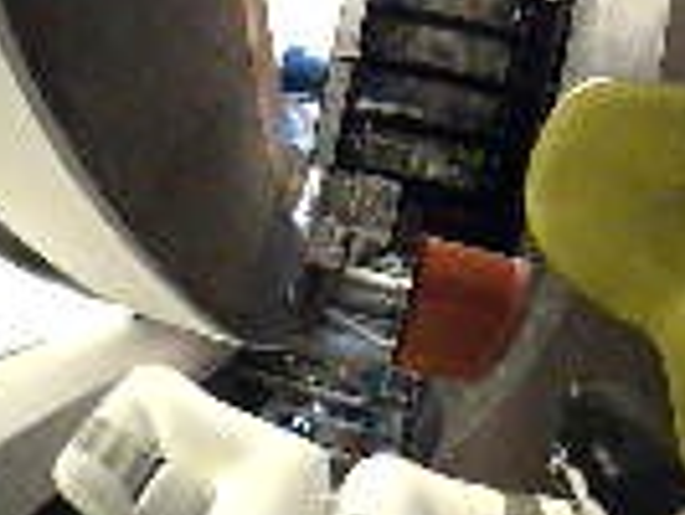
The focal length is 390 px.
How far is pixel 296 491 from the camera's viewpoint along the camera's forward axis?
30.4cm

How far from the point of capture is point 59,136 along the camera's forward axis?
1.424m

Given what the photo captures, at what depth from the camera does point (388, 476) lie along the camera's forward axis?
13.10 inches

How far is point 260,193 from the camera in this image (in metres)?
3.700

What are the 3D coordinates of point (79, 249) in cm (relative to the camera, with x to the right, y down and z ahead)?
(-179.4, -9.3, 241.6)

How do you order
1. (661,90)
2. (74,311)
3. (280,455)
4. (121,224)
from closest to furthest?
1. (280,455)
2. (661,90)
3. (121,224)
4. (74,311)

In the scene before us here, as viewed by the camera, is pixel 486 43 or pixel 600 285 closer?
pixel 600 285

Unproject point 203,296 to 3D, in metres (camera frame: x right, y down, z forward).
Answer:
(-1.134, 0.296, 3.105)

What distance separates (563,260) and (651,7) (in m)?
2.058

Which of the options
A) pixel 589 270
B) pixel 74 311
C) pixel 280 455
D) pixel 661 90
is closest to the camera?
pixel 280 455

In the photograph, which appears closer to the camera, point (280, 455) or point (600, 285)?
point (280, 455)

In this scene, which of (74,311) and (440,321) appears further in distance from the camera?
(74,311)

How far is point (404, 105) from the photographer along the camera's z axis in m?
3.538

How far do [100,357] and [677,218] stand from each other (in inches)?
219.68

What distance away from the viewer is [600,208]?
0.603m

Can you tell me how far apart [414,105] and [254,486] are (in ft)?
12.043

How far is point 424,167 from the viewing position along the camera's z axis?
3.719 m

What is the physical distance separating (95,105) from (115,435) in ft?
5.826

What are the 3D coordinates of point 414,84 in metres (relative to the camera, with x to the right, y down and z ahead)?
(0.633, -1.594, 3.431)

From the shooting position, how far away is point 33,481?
9.965 feet

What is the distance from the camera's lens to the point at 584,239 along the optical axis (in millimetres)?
648

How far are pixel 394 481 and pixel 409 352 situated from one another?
10.056 feet

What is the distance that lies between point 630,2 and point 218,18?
2.576 m
